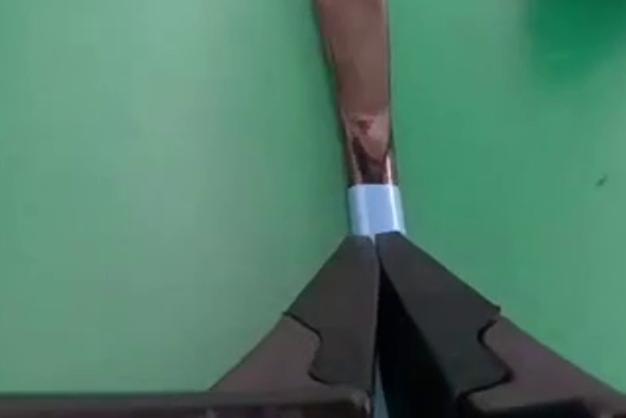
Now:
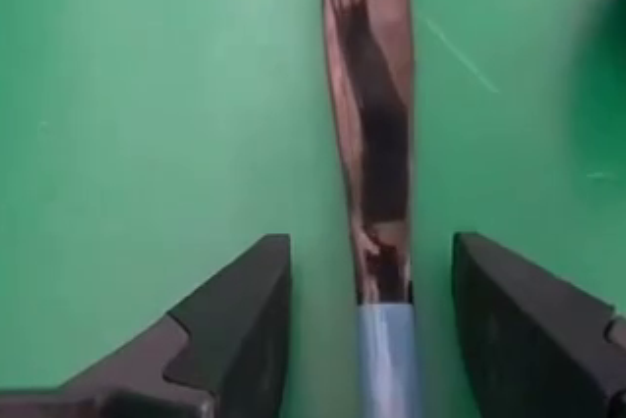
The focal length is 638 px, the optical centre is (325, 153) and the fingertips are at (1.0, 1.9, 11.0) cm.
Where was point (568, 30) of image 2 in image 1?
out of view
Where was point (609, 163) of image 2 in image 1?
[562, 49]
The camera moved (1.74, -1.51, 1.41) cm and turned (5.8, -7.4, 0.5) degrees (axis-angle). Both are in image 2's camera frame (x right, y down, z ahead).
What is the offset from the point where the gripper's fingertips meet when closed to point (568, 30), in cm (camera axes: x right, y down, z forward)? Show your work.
In image 1: out of view, so can't triangulate
Depth ~ 12.5 cm
Right of the camera = (x - centre x) * depth / focal length = (568 - 325) * 12.5 / 638 = 4.8 cm
Down from the camera = (y - centre y) * depth / focal length = (30 - 153) * 12.5 / 638 = -2.4 cm
From the fingertips = (right, down, depth) - fingertips = (4.8, -2.4, 12.5) - (1.0, 1.9, 11.0) = (3.8, -4.3, 1.5) cm
Between the fingers? no
